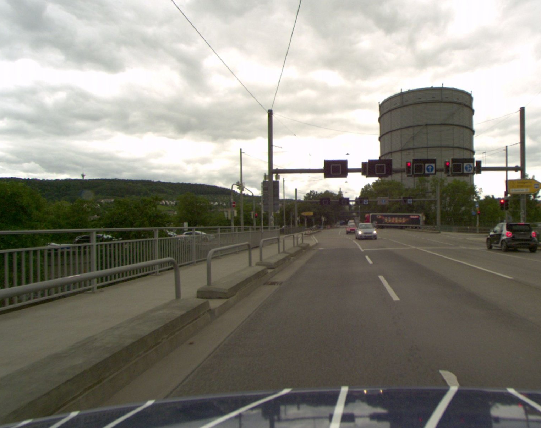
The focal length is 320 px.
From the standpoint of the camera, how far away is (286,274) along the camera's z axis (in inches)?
439

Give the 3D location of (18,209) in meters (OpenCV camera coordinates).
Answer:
(-19.00, -0.30, 30.83)

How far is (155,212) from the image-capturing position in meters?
27.4

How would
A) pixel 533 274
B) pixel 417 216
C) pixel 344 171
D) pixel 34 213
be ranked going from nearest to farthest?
pixel 533 274 → pixel 344 171 → pixel 34 213 → pixel 417 216

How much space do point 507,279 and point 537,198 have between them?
25216 millimetres

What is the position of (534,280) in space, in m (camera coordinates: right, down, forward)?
(7.20, 1.82, 7.42)

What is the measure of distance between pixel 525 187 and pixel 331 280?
21185 mm

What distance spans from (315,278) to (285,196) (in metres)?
63.9

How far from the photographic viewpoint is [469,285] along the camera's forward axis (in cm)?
725

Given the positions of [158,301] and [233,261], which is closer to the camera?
[158,301]

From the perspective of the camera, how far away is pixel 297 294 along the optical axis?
7.80 meters

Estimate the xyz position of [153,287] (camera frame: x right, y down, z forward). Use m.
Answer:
(-2.77, 1.84, 8.91)

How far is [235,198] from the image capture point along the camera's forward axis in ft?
111

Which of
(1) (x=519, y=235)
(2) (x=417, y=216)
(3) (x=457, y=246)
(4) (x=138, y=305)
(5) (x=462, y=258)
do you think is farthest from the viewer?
(2) (x=417, y=216)

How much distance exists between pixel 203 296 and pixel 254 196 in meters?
36.8

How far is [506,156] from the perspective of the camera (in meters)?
36.5

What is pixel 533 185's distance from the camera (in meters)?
20.6

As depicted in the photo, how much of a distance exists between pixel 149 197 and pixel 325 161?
1413cm

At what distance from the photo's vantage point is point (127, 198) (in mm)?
27732

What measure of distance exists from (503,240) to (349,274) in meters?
10.5

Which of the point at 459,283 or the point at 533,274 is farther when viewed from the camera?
the point at 533,274

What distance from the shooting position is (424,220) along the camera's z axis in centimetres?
7193

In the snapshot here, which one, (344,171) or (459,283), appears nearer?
(459,283)
